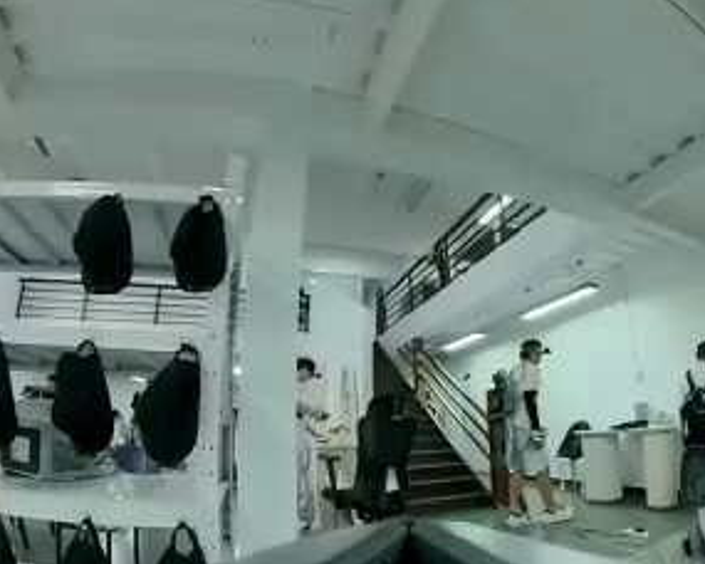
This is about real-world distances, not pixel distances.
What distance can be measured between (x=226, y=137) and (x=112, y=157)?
3685mm

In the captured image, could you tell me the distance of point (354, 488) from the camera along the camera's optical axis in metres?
2.207

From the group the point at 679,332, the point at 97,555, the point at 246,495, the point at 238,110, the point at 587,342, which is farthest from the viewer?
the point at 587,342

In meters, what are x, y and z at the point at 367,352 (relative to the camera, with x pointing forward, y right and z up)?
(3.539, 0.137, -0.673)

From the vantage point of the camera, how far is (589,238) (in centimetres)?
276.2

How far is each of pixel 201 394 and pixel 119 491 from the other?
43.8 centimetres

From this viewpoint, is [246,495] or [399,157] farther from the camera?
[399,157]

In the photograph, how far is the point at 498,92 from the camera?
6.047 feet

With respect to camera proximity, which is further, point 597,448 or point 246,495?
point 597,448

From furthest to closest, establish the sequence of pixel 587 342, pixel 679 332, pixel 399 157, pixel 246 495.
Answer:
pixel 587 342
pixel 679 332
pixel 399 157
pixel 246 495

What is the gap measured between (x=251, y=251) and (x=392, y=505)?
1.837m

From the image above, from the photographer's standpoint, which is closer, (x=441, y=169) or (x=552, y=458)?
(x=441, y=169)

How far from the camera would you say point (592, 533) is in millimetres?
2015

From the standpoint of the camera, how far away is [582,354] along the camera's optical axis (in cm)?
390.2

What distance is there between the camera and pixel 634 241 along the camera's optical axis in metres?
3.065

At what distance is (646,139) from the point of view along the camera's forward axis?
1.953 metres

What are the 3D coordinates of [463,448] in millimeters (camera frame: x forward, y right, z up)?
(4192, 1370, -2063)

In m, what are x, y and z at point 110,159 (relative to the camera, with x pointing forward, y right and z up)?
(4.491, -3.129, 1.652)

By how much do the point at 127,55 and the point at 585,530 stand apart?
413.9 cm

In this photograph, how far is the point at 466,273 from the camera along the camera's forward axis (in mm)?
4499

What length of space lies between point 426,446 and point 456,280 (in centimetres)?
213.3

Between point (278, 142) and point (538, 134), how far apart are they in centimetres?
150.8

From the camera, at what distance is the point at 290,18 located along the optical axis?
60.16 inches
